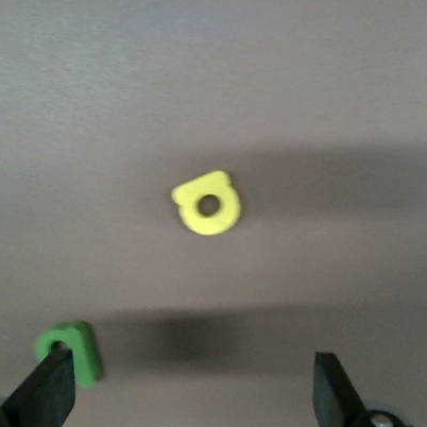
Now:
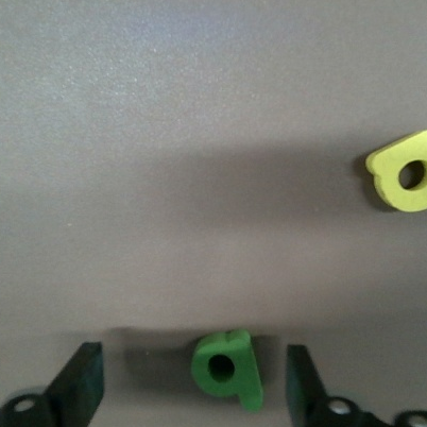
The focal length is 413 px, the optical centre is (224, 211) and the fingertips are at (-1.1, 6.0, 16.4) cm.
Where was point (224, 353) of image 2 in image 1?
[62, 339]
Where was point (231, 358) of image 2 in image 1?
[67, 343]
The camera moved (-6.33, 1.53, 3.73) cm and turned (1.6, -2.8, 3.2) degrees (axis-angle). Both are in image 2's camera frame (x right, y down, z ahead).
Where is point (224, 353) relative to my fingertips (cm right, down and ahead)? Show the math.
Match in image 1: (62, 339)
Lens distortion: small
Without the rotation = (62, 339) rotated by (-1.6, 2.8, -3.2) degrees = (91, 358)
Disparity in x = 91 - 224 = -133 px
Pixels from centre = 91 - 224 = -133 px
Depth = (focal length * move right - pixels from centre * move ahead) / disparity = (413 * (-6.33) - (-133) * 3.73) / (-133) = (-2614.29 - (-496.09)) / (-133) = -2118.2 / (-133) = 15.9 cm
Right of the camera = (x - centre x) * depth / focal length = (224 - 224) * 15.9 / 413 = 0.0 cm
Down from the camera = (y - centre y) * depth / focal length = (353 - 211) * 15.9 / 413 = 5.5 cm
Offset = (right, down, depth) - fingertips = (0.0, 5.5, 15.9) - (-1.1, 6.0, 16.4) = (1.1, -0.5, -0.5) cm
Would the fingertips close on that exact spot? yes
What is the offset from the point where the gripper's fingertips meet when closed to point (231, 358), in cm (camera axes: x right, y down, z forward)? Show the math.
Match in image 1: (67, 343)
Lens distortion: small
Without the rotation = (67, 343) rotated by (-1.6, 2.8, -3.2) degrees = (96, 361)
Disparity in x = 96 - 231 = -135 px
Pixels from centre = 96 - 224 = -128 px
Depth = (focal length * move right - pixels from centre * move ahead) / disparity = (413 * (-6.33) - (-128) * 3.73) / (-135) = (-2614.29 - (-477.44)) / (-135) = -2136.85 / (-135) = 15.8 cm
Right of the camera = (x - centre x) * depth / focal length = (231 - 224) * 15.8 / 413 = 0.3 cm
Down from the camera = (y - centre y) * depth / focal length = (358 - 211) * 15.8 / 413 = 5.6 cm
Offset = (right, down, depth) - fingertips = (0.3, 5.6, 15.8) - (-1.1, 6.0, 16.4) = (1.4, -0.4, -0.6) cm
Would the fingertips close on that exact spot? yes
